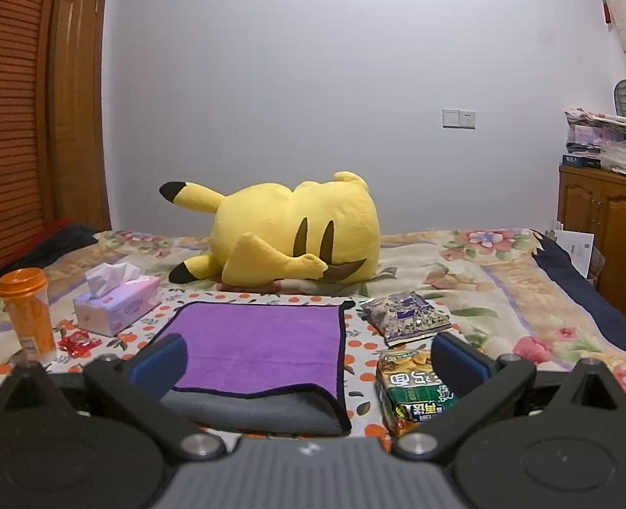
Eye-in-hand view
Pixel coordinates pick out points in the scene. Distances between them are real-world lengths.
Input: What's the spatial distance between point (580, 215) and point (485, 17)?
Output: Roughly 1.12 m.
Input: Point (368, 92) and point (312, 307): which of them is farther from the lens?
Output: point (368, 92)
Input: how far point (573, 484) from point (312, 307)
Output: About 0.63 m.
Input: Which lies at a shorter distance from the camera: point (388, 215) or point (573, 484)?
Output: Looks like point (573, 484).
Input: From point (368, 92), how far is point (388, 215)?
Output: Around 0.63 m.
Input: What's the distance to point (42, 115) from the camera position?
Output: It's 0.88 m away.
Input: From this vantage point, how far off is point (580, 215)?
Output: Looks like 1.45 m.
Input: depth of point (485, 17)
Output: Somewhere near 1.48 m.
